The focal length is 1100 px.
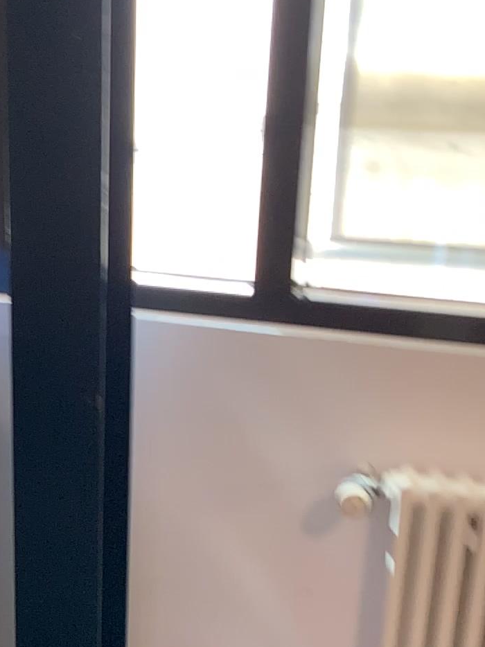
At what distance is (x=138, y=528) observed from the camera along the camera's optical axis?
2106 millimetres

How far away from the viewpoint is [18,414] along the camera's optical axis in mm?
1802

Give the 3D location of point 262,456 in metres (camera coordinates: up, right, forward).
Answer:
(-0.24, 0.04, 2.01)

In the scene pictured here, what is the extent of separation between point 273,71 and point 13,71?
0.45m

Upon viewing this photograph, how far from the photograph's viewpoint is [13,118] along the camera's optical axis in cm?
170

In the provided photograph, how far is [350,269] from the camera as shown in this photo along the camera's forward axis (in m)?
2.05

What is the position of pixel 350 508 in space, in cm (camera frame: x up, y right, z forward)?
(-33, 20, 198)

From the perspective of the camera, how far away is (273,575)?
2064mm

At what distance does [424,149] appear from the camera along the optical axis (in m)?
2.03

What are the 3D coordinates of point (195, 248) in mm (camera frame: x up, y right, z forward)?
(134, -85, 1999)

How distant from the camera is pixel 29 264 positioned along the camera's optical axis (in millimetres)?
1732

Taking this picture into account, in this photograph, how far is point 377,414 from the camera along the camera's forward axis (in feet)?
6.36

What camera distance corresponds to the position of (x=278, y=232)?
1929 millimetres
